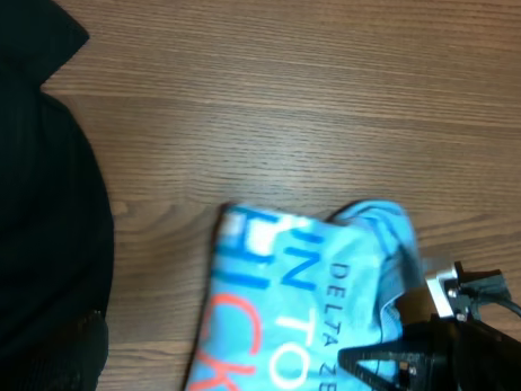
the black garment @ (x=18, y=218) lateral offset (centimeters; count right as positive): -20.6
the cloth @ (x=311, y=276) lateral offset (centimeters; positive means right): 2.5
TCP to the black garment @ (x=18, y=218) along tool axis (centimeters): 17.6
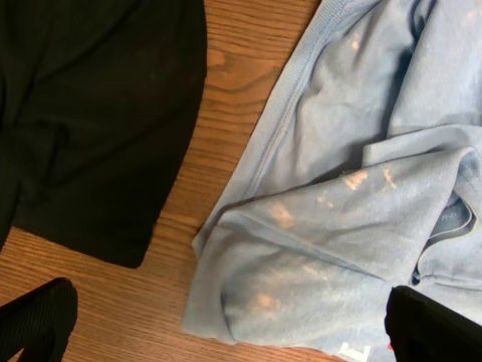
the black garment @ (x=57, y=81) lateral offset (centimeters; positive means right): -12.6
the cloth @ (x=388, y=194) lateral offset (centimeters; use signs: + is right): 9.3
TCP to the cloth @ (x=388, y=194) along tool axis (centimeters): 10.2
